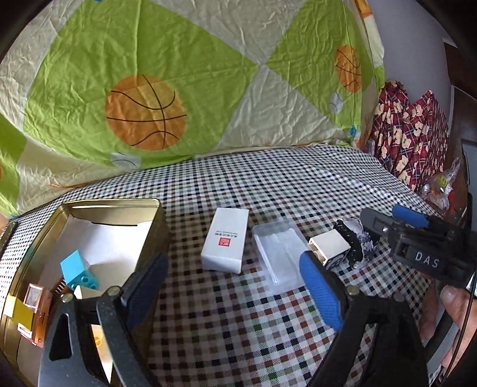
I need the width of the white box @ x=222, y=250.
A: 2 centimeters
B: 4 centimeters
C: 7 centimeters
B
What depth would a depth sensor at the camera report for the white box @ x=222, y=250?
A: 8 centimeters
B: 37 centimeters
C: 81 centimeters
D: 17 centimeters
D
